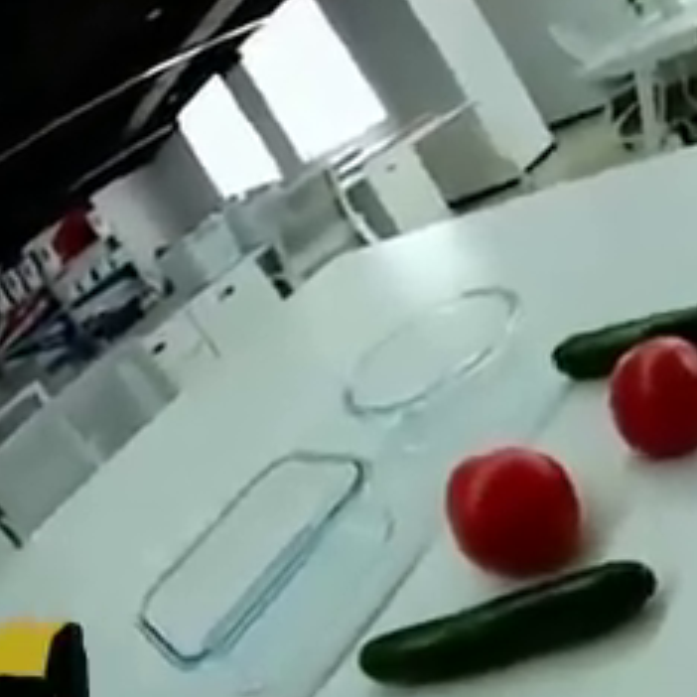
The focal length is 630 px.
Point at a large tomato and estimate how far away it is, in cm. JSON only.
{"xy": [513, 507], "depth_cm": 31.0}
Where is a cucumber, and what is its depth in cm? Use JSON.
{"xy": [546, 618], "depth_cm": 26.7}
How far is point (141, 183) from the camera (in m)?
5.53
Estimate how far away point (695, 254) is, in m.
0.53
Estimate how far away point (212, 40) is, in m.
5.19
